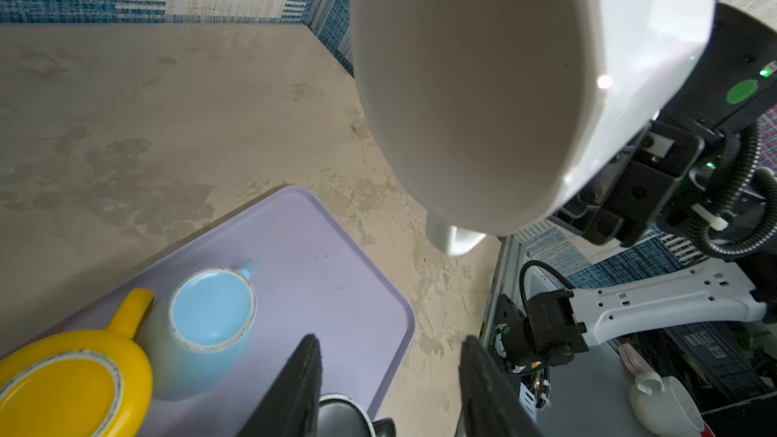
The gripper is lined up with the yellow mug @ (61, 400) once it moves 7 in left and 3 in down.
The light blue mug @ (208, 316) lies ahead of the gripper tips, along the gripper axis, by 4 in.
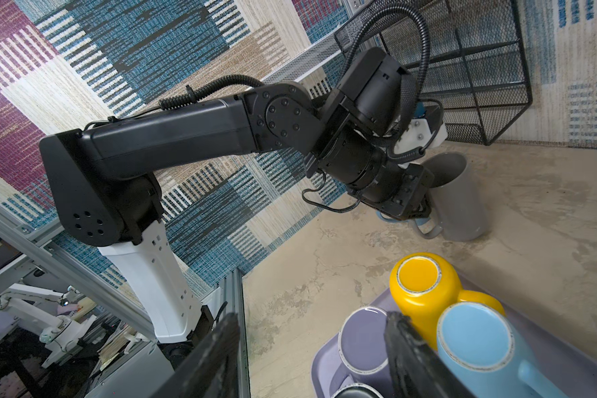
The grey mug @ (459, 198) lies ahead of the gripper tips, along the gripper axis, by 9 in.
